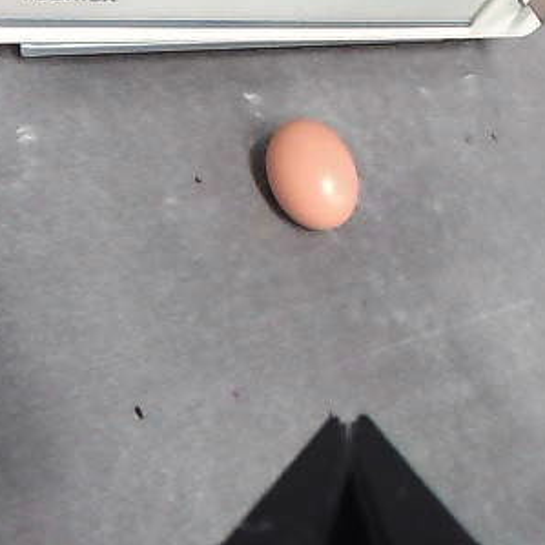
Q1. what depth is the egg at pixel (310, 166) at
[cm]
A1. 40.8

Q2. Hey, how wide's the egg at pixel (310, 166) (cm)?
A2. 4.5

